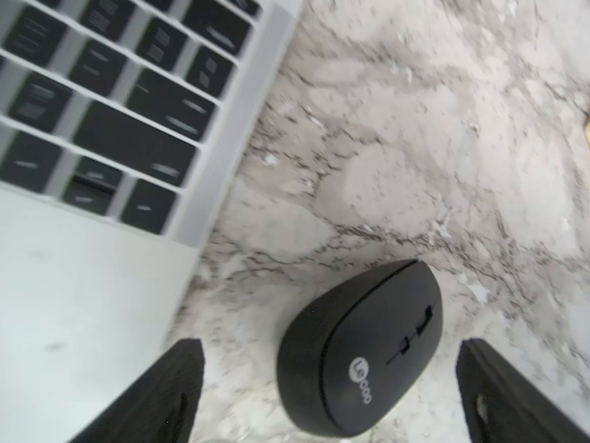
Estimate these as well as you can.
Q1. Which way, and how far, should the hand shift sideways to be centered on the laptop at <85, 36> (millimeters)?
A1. 90 mm left, more or less.

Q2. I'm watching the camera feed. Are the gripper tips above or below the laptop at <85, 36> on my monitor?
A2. In the image, the gripper tips are below the laptop at <85, 36>.

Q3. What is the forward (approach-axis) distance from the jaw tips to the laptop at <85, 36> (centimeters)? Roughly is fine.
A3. 6 cm from the fingertips.

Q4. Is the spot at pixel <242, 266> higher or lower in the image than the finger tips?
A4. In the image, the spot at pixel <242, 266> appears higher than the finger tips.

